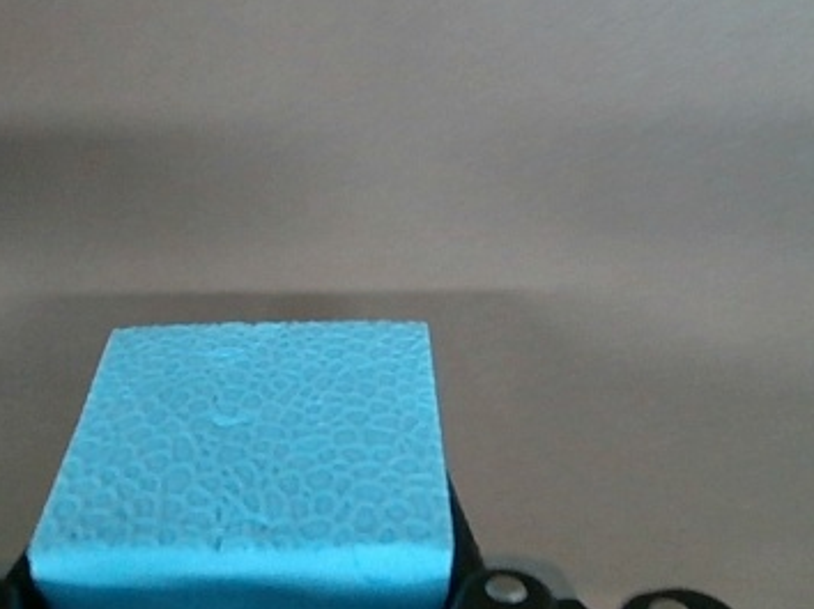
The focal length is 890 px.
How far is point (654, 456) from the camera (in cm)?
22.5
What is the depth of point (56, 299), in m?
0.228
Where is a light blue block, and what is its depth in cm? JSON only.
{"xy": [242, 543], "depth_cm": 11.6}
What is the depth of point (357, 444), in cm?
13.4
